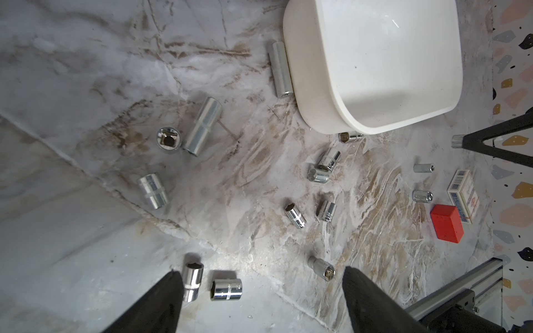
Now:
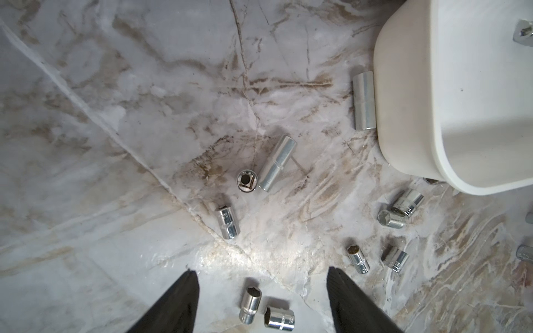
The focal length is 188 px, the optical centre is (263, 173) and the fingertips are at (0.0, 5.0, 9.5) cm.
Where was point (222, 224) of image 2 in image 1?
[145, 193]
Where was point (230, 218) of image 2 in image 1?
[154, 185]
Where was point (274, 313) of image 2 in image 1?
[220, 284]
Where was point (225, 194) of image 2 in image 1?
[149, 165]
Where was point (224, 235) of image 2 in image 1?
[150, 207]
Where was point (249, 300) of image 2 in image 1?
[190, 275]
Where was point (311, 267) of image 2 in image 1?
[254, 232]
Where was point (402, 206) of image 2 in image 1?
[325, 162]
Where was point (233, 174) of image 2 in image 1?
[156, 141]
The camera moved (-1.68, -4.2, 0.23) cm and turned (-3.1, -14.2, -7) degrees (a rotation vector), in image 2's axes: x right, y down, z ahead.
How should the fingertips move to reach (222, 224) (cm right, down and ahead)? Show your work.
In image 1: (145, 193)
Lens distortion: small
Without the rotation = (145, 193) rotated by (3.1, 14.2, 7) degrees = (202, 171)
Shift in y = 171 - 224 = -53 px
Pixels from centre = 171 - 173 = -2 px
Depth = (focal length * move down - pixels from centre * move ahead) / shift = (188 * (-4.2) - (-2) * 0.23) / (-53) = (-789.6 - (-0.46)) / (-53) = -789.14 / (-53) = 14.9 cm
Right of the camera: about -3.3 cm
Down from the camera: about 3.8 cm
Offset = (right, down, depth) - fingertips = (-3.3, 3.8, 14.9) - (0.0, 5.0, 9.5) = (-3.3, -1.2, 5.4) cm
Would closing now pinch that exact spot? no
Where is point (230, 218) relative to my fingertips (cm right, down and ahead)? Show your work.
In image 1: (154, 185)
Lens distortion: small
Without the rotation = (154, 185) rotated by (3.1, 14.2, 7) degrees = (209, 165)
Shift in y = 165 - 218 = -53 px
Pixels from centre = 165 - 173 = -8 px
Depth = (focal length * move down - pixels from centre * move ahead) / shift = (188 * (-4.2) - (-8) * 0.23) / (-53) = (-789.6 - (-1.84)) / (-53) = -787.76 / (-53) = 14.9 cm
Right of the camera: about -2.6 cm
Down from the camera: about 3.3 cm
Offset = (right, down, depth) - fingertips = (-2.6, 3.3, 14.9) - (0.0, 5.0, 9.5) = (-2.6, -1.7, 5.4) cm
Would closing now pinch that exact spot? no
